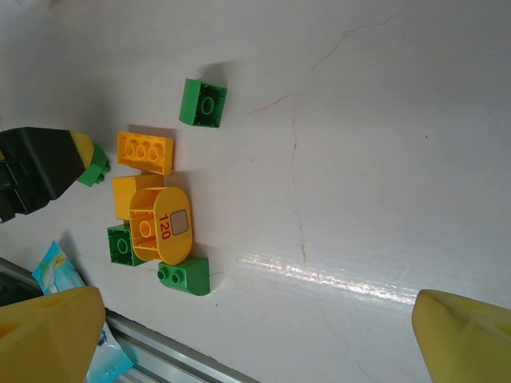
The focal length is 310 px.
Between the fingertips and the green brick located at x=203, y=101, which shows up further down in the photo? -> the fingertips
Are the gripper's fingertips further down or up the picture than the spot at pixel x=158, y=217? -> down
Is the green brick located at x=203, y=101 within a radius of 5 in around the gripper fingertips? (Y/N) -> N
